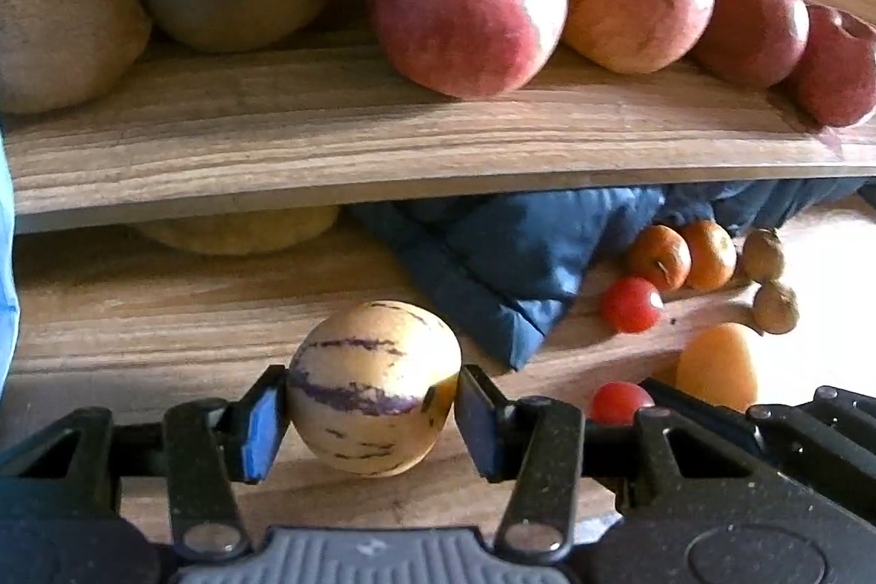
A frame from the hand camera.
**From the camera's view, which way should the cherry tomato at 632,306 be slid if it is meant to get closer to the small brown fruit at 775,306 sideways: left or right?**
right

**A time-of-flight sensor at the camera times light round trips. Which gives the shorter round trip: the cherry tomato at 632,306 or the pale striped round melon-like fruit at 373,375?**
the pale striped round melon-like fruit

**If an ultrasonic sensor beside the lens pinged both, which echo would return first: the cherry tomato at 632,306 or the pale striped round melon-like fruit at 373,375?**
the pale striped round melon-like fruit

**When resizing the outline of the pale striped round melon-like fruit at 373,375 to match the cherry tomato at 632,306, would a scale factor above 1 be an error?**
yes

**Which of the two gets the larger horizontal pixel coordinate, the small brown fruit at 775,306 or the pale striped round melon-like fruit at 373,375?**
the small brown fruit

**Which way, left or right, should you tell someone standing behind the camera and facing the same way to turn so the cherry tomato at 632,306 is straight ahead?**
right

